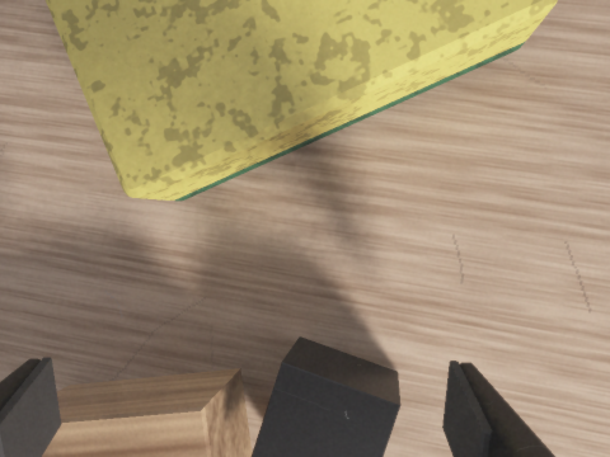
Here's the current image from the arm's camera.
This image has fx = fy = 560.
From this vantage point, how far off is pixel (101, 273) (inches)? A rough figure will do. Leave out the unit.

7

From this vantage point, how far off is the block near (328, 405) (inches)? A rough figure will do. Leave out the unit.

5

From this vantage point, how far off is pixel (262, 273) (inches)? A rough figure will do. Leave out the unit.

6

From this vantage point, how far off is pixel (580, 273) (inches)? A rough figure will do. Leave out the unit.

6

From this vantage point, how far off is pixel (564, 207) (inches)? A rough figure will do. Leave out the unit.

6

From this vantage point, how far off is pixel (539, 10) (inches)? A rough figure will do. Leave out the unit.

5

